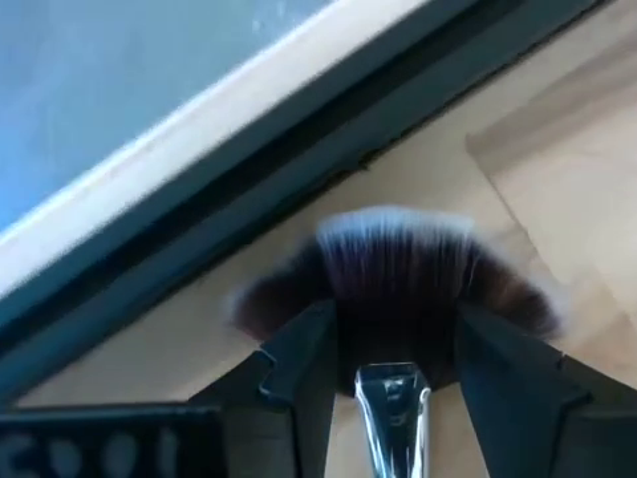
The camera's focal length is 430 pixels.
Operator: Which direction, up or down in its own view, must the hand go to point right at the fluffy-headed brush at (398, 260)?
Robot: up
